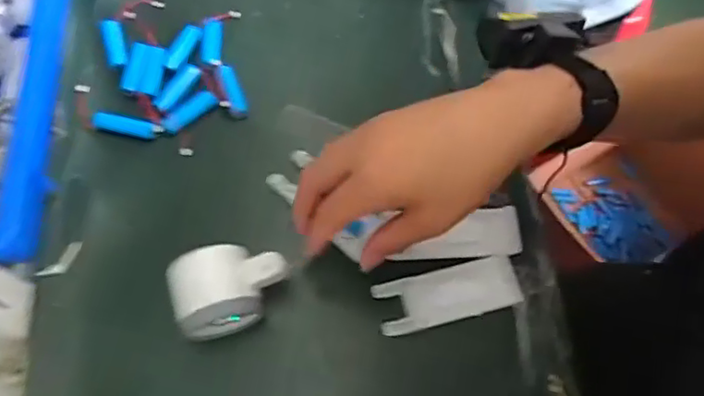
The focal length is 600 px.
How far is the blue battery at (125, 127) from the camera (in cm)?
52.0
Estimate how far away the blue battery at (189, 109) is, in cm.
53.2
